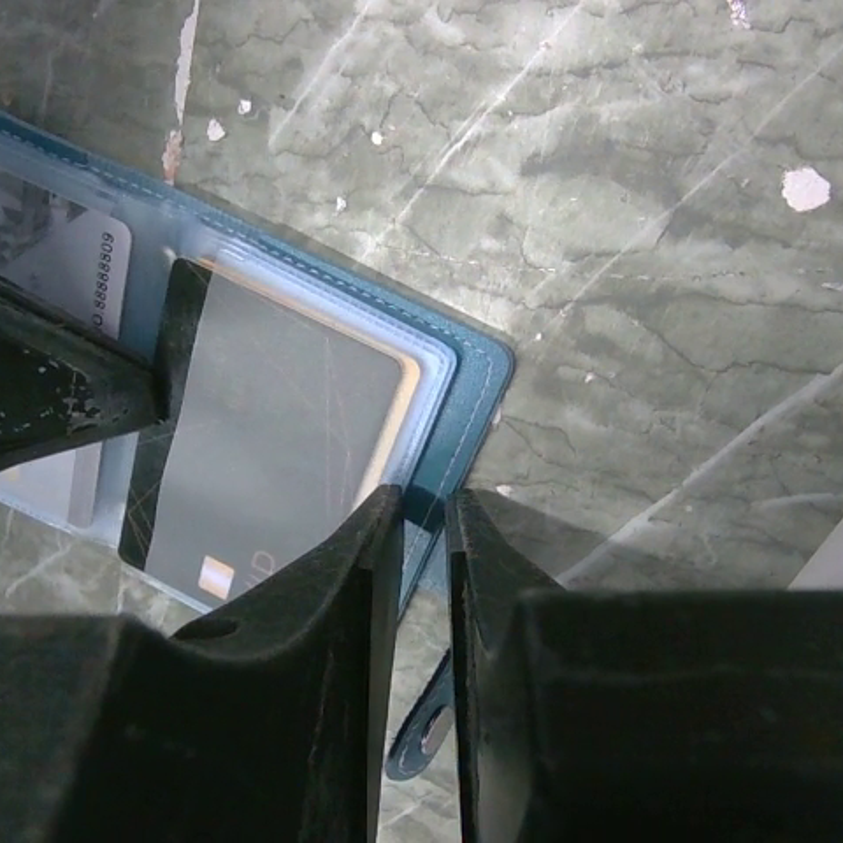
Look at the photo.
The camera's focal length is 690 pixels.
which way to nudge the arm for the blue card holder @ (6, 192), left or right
left
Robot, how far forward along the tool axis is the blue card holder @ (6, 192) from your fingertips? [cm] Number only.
5.4
